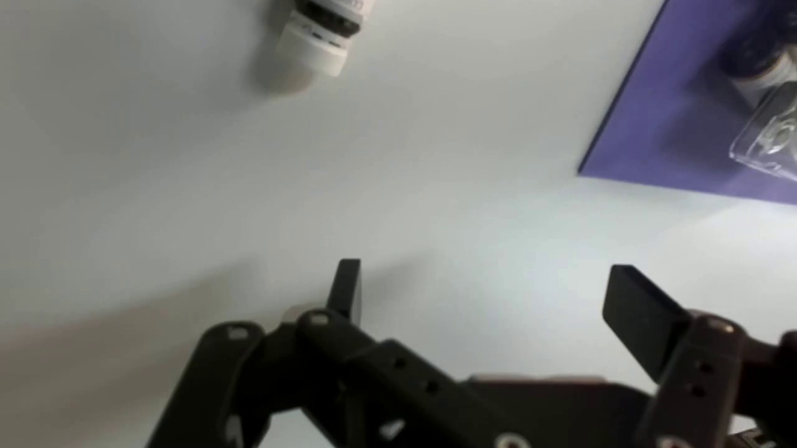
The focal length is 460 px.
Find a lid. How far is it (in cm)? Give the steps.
Pixel: (308, 44)
Endpoints: (283, 29), (345, 61)
Size in pixels = sqrt((345 - 283)**2 + (61 - 29)**2) = 70 px
True size ~ 2.1 cm
Depth = focal length * true size / size in pixels = 460 * 2.1 / 70 = 13.8 cm
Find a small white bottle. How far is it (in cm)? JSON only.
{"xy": [325, 22], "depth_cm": 14.0}
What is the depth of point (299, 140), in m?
0.184
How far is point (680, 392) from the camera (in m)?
0.085
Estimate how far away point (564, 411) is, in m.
0.088
